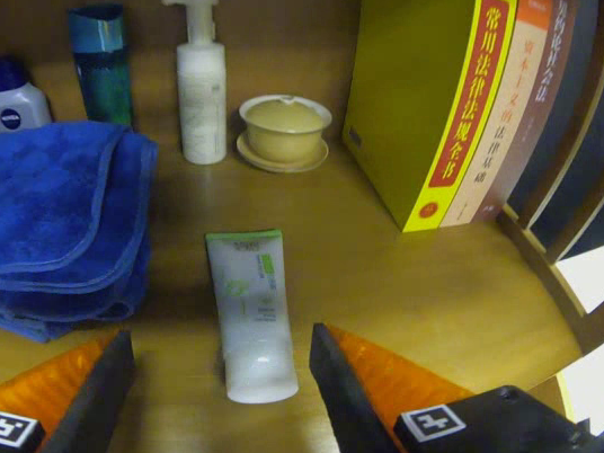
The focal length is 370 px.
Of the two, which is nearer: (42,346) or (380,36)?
(42,346)

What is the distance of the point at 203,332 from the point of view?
0.714 feet

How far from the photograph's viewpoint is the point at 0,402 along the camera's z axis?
0.068 m

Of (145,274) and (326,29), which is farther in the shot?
(326,29)

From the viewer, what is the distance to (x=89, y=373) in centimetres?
10.1

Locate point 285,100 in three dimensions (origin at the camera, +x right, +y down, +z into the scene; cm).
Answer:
(-1.1, -13.1, 32.1)

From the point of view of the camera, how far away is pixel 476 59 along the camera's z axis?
0.652 ft

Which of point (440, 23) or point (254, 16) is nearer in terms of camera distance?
point (440, 23)

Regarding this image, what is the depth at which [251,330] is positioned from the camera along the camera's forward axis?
0.616ft

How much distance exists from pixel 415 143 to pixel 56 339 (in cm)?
30.3

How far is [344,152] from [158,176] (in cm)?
20.3

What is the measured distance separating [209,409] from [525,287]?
273 mm

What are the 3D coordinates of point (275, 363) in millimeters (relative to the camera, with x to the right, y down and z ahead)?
(-10, 79, 174)

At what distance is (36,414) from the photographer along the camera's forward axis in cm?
6.9

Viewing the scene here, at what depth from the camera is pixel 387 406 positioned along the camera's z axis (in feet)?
0.304

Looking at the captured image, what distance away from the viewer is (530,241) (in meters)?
0.297

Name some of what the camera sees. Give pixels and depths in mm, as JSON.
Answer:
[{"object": "wooden counter", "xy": [393, 281], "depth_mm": 273}, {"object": "tall teal bottle", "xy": [101, 64], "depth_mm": 252}, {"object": "white pump bottle", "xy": [201, 83], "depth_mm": 292}, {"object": "folded blue towel", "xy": [33, 231], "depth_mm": 176}, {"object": "small white bottle", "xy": [12, 99], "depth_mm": 245}, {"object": "yellowish lidded cup", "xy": [285, 125], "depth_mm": 305}]

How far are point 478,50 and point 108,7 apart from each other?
29.0 centimetres
